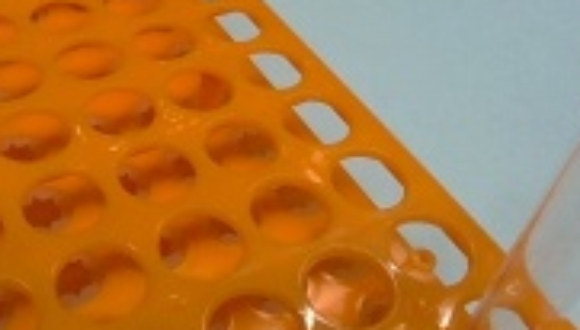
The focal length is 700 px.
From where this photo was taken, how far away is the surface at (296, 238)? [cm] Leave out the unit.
15.9
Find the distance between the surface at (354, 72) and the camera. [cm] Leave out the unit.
27.8
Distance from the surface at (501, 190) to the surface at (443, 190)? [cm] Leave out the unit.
8.1
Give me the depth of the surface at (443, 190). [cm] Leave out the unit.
17.3
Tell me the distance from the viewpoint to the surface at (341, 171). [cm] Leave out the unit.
17.8
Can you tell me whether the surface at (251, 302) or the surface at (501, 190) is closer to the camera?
surface at (251, 302)
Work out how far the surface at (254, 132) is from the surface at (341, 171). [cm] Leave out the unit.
2.4
